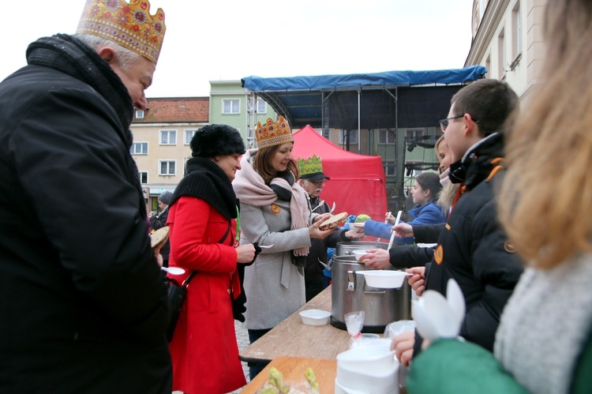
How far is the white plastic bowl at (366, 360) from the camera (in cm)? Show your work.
Edge pixels: (336, 359), (396, 359)
Real size ≈ 19.6 cm
Size in the image = 396 - 336 = 60 px
Focal length ≈ 420 px
Depth = focal length * real size / size in the image = 420 * 19.6 / 60 = 137.2 cm
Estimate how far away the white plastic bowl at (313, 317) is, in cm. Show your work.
Edge pixels: (299, 314), (330, 317)
Real size ≈ 19.0 cm
Size in the image = sqrt((330 - 299)^2 + (317 - 314)^2) = 31 px
Depth = focal length * real size / size in the image = 420 * 19.0 / 31 = 257.4 cm
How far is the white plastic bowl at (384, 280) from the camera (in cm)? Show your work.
Edge pixels: (356, 273), (407, 273)
Real size ≈ 26.0 cm
Size in the image = 407 - 356 = 51 px
Depth = focal length * real size / size in the image = 420 * 26.0 / 51 = 214.1 cm
